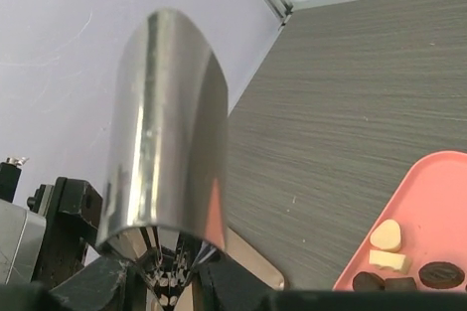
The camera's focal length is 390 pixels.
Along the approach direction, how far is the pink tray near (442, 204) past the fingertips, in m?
0.163
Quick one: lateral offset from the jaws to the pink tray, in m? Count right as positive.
+0.278
